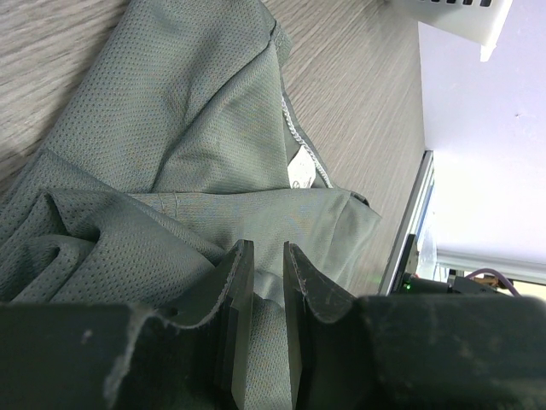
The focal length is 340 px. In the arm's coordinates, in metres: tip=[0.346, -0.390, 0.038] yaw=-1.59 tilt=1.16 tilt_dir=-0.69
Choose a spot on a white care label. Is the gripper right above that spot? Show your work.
White care label: pixel (302, 172)
Where the gripper would land: (225, 242)
Offset right in the image ≈ 0.067 m
Offset up in the image ≈ 0.034 m
Image right, in the arm's axes = (cos(yaw), sin(yaw)) = (cos(-1.59), sin(-1.59)) = (-0.019, -1.000)
Image up, in the arm's axes = (-sin(yaw), cos(yaw)) = (1.000, -0.019)
Move = offset right · image right + offset up · image up = 0.067 · (-0.019, -1.000) + 0.034 · (1.000, -0.019) = (0.033, -0.068) m
New position = tip + move = (0.346, -0.390) + (0.033, -0.068) = (0.379, -0.458) m
Distance to move = √(0.033² + (-0.068)²) = 0.076 m
Lined up (within 0.02 m)? 0.076 ≥ 0.02, so no
